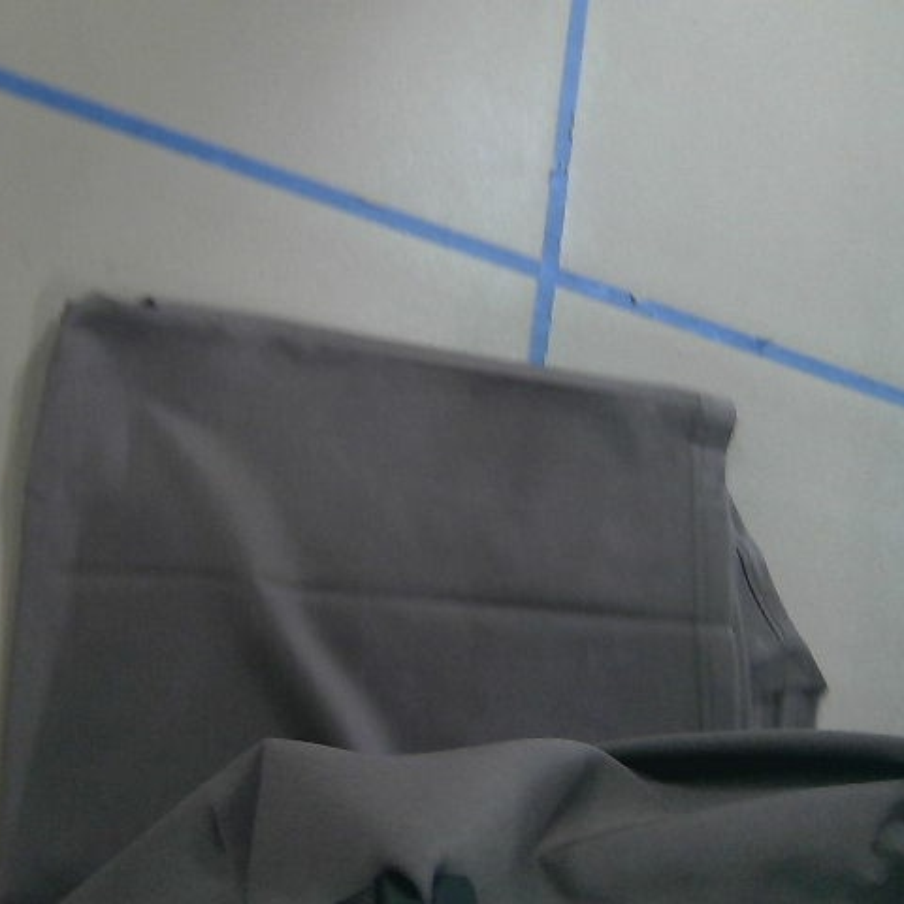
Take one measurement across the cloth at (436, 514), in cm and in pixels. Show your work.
True size ≈ 34.0 cm
Edges: (16, 612), (726, 448)
Apparent size = √((726 - 16)² + (612 - 448)²) = 729 px
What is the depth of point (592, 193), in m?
0.455
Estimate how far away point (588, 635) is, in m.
0.398
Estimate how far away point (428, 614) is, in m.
0.377
